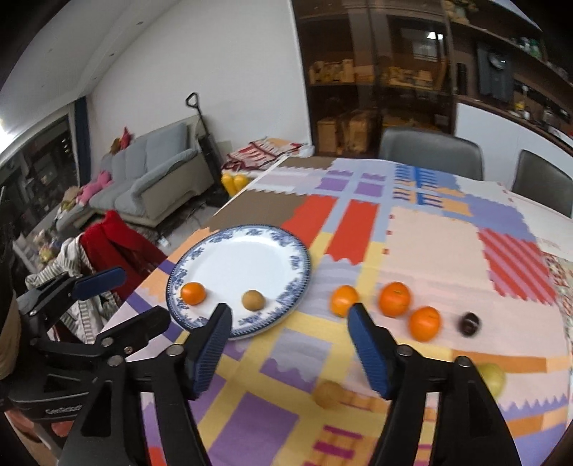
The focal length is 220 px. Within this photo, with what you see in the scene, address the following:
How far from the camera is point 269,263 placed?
1.059 feet

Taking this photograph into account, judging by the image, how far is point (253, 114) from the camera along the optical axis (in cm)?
156.3

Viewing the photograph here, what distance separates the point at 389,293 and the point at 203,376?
211mm

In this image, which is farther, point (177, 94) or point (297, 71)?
point (177, 94)

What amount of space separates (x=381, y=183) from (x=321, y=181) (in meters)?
0.147

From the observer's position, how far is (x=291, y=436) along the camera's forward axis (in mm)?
149

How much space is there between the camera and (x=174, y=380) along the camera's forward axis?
56 millimetres

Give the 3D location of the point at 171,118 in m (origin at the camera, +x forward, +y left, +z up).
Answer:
(1.876, 1.310, 1.419)

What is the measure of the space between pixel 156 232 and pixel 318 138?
5.423 feet

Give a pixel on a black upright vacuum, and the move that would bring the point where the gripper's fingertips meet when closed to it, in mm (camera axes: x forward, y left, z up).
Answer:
(208, 143), offset (1543, 709, 930)

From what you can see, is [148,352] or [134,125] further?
[134,125]

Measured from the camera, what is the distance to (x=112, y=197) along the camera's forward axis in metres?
1.892

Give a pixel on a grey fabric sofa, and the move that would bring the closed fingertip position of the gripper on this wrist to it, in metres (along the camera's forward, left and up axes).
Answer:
(150,172), offset (1.329, 1.127, 0.640)

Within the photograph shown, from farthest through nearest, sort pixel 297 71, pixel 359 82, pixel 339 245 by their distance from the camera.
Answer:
pixel 297 71 > pixel 359 82 > pixel 339 245

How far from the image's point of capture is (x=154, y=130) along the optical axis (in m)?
2.077

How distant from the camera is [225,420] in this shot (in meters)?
0.165

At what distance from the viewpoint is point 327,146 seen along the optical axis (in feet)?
4.232

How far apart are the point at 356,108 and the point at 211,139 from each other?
1.250 metres

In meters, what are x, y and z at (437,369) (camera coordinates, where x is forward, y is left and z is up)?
(0.063, -0.058, -0.048)
